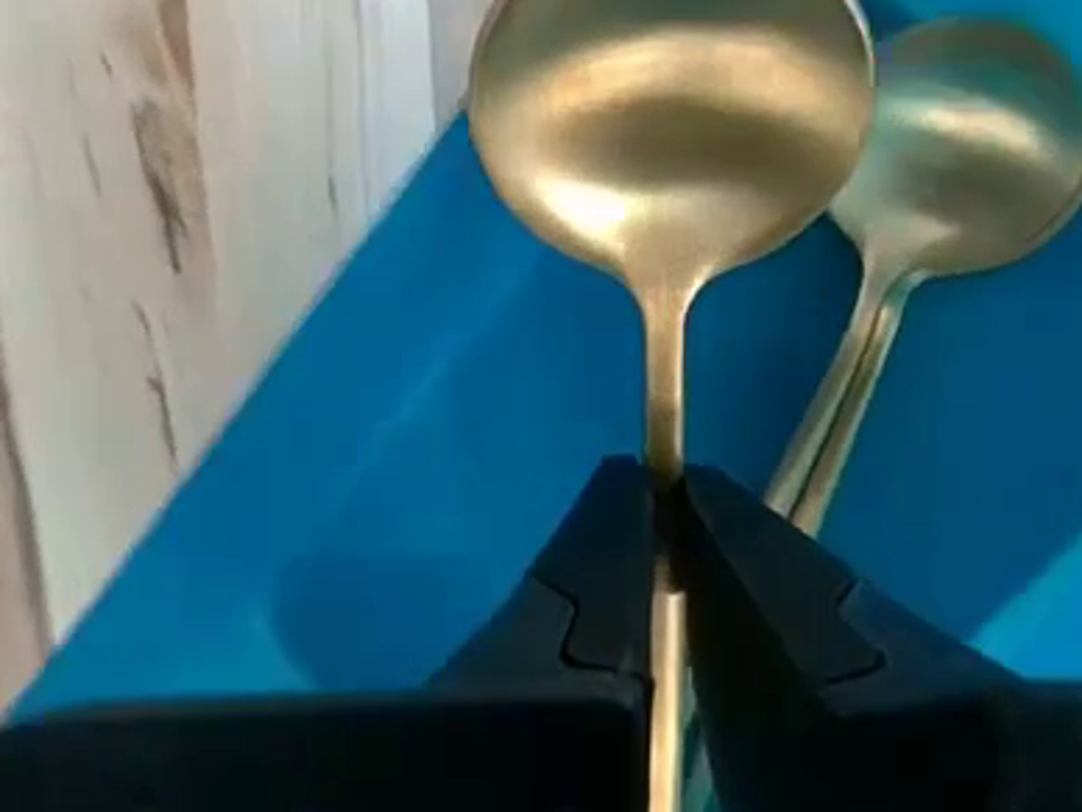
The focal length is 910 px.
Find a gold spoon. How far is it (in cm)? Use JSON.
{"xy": [670, 76], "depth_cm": 9.1}
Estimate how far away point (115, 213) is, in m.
0.169
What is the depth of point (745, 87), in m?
0.091
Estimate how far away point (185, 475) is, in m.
0.176
